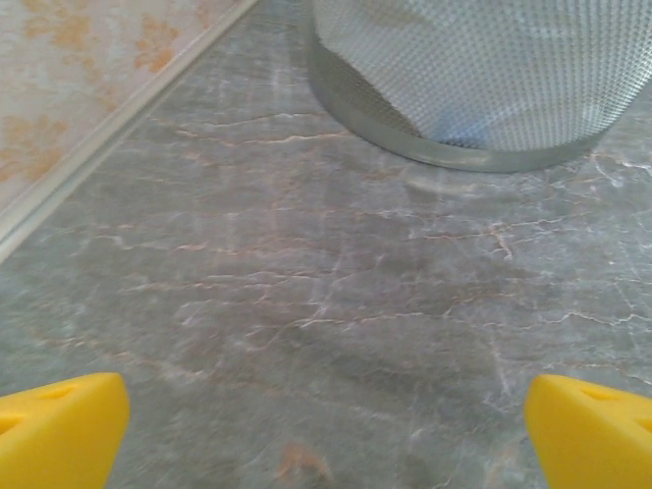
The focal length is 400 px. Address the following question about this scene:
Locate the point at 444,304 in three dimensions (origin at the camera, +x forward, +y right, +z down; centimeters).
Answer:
(18.3, 5.7, 2.7)

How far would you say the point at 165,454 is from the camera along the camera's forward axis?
14.9 cm

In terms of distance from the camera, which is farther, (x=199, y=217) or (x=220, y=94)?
(x=220, y=94)

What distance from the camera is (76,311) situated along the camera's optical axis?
0.595 feet

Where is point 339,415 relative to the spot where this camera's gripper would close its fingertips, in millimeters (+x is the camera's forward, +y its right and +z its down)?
(64, 6, 32)

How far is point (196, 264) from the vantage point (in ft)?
0.640

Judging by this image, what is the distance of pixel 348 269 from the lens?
193 millimetres

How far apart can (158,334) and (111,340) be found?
0.80 inches

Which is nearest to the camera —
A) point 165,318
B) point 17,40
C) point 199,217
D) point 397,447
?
point 397,447

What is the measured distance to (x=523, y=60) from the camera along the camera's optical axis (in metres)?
0.177

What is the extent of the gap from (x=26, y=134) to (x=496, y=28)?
29.2 cm

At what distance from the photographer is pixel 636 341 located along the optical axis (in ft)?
0.568

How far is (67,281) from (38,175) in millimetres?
144

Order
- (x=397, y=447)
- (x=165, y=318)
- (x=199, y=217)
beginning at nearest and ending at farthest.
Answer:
(x=397, y=447) < (x=165, y=318) < (x=199, y=217)

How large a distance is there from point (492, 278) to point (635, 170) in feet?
0.398

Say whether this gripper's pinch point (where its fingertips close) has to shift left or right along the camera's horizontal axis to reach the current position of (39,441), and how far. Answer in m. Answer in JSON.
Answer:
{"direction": "left", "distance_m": 0.049}

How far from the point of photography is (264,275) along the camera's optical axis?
191mm

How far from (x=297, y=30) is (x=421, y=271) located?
226 millimetres

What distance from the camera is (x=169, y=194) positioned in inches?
8.64

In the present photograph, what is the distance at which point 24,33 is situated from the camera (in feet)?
0.809

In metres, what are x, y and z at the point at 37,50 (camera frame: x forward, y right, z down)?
(0.256, -0.183, -0.126)

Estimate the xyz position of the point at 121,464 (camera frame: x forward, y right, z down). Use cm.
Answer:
(14.8, -7.4, 8.1)

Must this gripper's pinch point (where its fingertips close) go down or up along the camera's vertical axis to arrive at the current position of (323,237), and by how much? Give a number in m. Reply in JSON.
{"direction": "up", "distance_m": 0.039}

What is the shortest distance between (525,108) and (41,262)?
252mm

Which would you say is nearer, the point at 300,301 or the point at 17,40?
the point at 300,301

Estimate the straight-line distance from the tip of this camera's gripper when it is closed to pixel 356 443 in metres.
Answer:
0.072

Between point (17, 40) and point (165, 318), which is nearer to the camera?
point (165, 318)
